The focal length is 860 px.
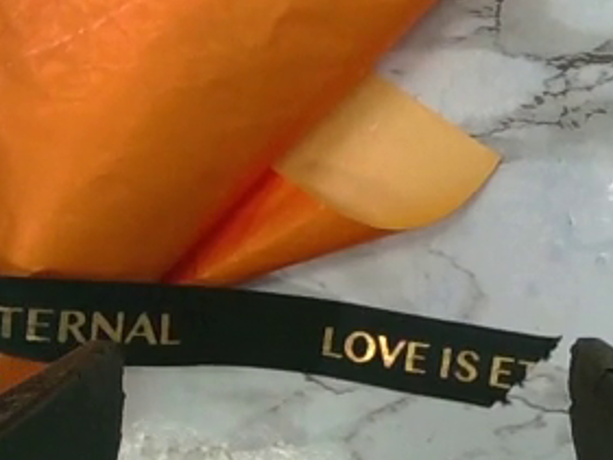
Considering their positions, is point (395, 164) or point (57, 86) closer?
point (57, 86)

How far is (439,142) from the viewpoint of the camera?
0.876ft

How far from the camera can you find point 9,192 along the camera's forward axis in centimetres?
24.6

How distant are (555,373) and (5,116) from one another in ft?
0.581

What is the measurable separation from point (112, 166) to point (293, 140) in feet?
0.180

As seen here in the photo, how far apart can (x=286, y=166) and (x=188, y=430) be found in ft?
0.307

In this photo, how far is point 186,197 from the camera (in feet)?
0.832

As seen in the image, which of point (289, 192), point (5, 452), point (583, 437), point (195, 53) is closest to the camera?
point (5, 452)

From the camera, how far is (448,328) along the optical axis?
26.6cm

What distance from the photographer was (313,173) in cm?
27.6

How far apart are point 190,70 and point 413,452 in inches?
5.30

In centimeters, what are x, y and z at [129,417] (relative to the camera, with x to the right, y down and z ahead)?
(-5.9, 6.3, 29.3)

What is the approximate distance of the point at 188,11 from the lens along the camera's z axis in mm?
235

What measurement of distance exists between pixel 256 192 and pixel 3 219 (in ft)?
0.238

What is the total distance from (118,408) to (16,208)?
114 mm

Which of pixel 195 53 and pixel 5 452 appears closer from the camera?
pixel 5 452

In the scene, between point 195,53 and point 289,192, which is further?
point 289,192

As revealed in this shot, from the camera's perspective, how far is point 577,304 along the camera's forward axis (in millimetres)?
256

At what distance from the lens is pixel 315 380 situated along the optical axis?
27.7 centimetres

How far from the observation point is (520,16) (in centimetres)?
26.4

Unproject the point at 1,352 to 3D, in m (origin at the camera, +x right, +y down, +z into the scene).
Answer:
(-0.085, 0.034, 0.246)

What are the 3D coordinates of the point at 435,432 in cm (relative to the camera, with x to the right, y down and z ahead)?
(4.1, 6.4, 26.6)

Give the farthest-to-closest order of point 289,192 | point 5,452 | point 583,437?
point 289,192 > point 583,437 > point 5,452
